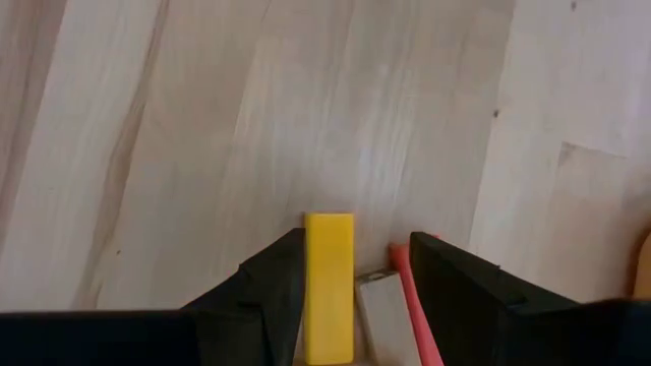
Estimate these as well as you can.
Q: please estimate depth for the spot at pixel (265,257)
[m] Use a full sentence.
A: Along the camera's viewing axis, the spot at pixel (265,257) is 0.081 meters out.
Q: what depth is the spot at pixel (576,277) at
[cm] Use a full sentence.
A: The range from the camera to the spot at pixel (576,277) is 19.8 centimeters.
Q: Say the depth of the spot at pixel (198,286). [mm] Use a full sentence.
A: In camera coordinates, the spot at pixel (198,286) has a depth of 168 millimeters.
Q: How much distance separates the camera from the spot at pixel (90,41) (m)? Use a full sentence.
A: The spot at pixel (90,41) sits 0.163 meters from the camera.
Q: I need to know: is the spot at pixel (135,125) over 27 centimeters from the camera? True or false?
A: false
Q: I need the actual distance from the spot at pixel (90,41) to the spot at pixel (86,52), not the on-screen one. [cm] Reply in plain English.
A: Straight-line distance, the spot at pixel (90,41) to the spot at pixel (86,52): 0.6 centimeters.
